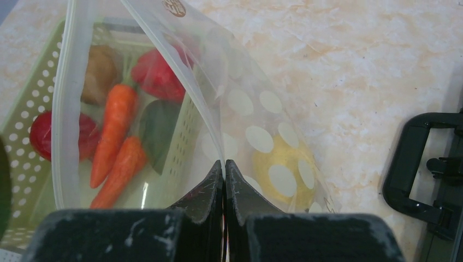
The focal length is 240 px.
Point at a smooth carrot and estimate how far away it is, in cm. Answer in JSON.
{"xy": [121, 101], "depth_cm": 32.1}
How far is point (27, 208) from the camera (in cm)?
30.7
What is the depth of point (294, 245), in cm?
3.1
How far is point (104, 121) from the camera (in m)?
0.319
